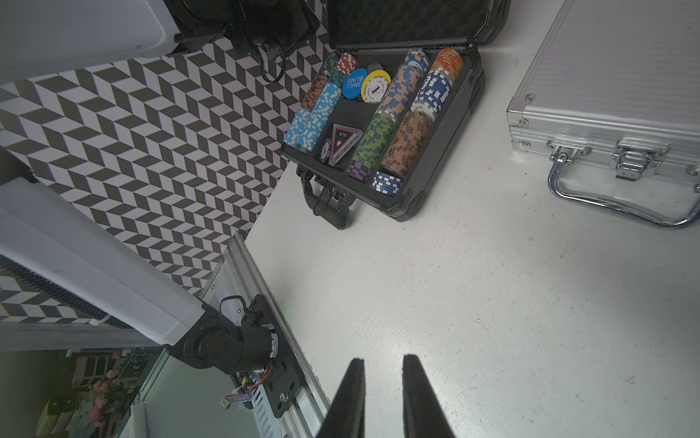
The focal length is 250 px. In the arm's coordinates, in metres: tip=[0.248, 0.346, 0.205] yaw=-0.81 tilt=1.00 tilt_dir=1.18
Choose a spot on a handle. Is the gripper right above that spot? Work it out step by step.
Handle: pixel (562, 157)
Where the gripper would land: (467, 350)
Gap right in the image ≈ 0.114 m
Gap up in the image ≈ 0.155 m
Image right, in the arm's axes = (cos(yaw), sin(yaw)) = (cos(-0.81), sin(-0.81)) = (0.689, -0.724)
Image up, in the arm's axes = (-sin(yaw), cos(yaw)) = (0.724, 0.689)
Move = gap right × image right + gap up × image up = 0.114 × (0.689, -0.724) + 0.155 × (0.724, 0.689) = (0.191, 0.024) m
Goal = tip + move = (0.248, 0.346) + (0.191, 0.024) = (0.439, 0.370) m
Distance to move = √(0.191² + 0.024²) = 0.193 m
Lined up (within 0.02 m)? 0.193 ≥ 0.02, so no
